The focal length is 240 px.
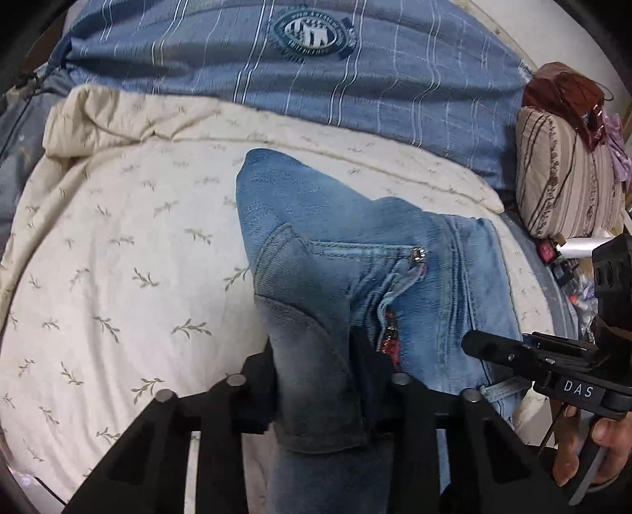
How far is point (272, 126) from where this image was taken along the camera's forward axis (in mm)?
298

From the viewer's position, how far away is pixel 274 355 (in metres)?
0.095

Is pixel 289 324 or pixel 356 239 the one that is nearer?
pixel 289 324

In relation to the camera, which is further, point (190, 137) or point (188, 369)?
point (190, 137)

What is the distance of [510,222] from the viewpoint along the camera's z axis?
379 mm

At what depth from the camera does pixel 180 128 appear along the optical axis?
0.258m

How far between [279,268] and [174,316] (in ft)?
0.293

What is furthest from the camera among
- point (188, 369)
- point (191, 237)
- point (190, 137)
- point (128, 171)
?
point (190, 137)

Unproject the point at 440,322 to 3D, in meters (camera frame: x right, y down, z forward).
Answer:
(0.080, 0.032, 0.138)

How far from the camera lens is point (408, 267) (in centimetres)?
13.8

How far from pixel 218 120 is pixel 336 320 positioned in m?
0.330

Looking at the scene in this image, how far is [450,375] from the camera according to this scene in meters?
0.127

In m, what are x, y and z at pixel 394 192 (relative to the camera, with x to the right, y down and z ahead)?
(0.100, -0.099, 0.286)

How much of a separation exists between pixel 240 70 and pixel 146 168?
208 millimetres

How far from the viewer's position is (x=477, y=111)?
35.9cm

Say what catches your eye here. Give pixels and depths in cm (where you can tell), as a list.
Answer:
- blue plaid cover (355, 71): 28.9 cm
- folded light-blue jeans (355, 253): 13.5 cm
- striped cushion (565, 174)
- cream leaf-print quilt (118, 276): 13.9 cm

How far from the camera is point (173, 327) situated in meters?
0.138

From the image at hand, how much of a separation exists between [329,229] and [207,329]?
0.328ft
